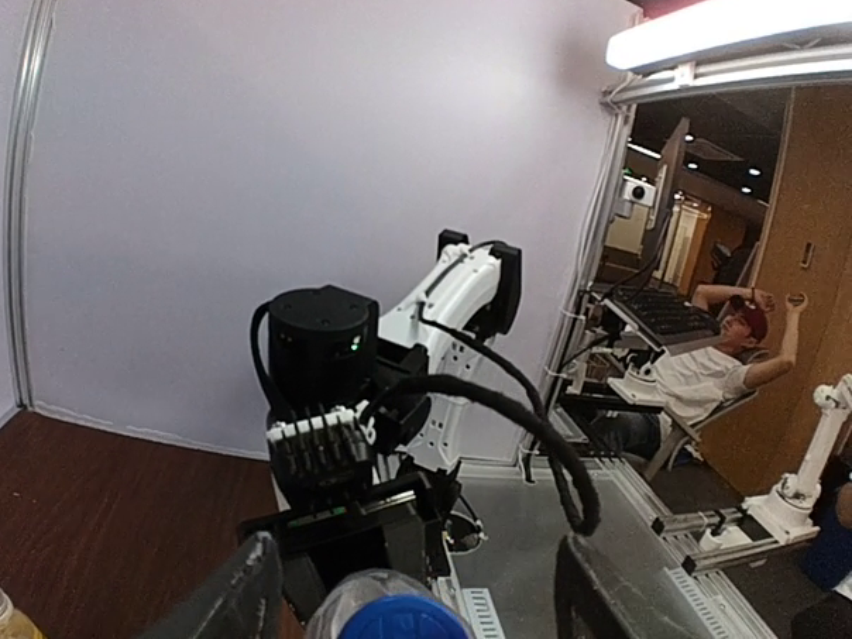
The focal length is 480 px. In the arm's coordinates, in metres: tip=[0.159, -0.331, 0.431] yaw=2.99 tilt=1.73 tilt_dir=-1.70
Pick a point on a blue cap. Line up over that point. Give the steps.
Blue cap: pixel (430, 617)
Going straight down, the gripper lands at: (408, 596)
Error right in the image ≈ 0.006 m
Error up in the image ≈ -0.004 m
Image right, in the arm's axes = (cos(yaw), sin(yaw)) = (cos(2.99), sin(2.99)) = (-0.989, 0.151)
Image up, in the arm's axes = (-sin(yaw), cos(yaw)) = (-0.151, -0.989)
Move = error right · image right + error up · image up = 0.006 · (-0.989, 0.151) + (-0.004) · (-0.151, -0.989) = (-0.005, 0.005) m
Goal = tip + move = (0.159, -0.331) + (-0.005, 0.005) = (0.154, -0.326) m
Length of the move = √((-0.005)² + 0.005²) = 0.007 m
Lined up already (within 0.02 m)? 0.007 < 0.02, so yes
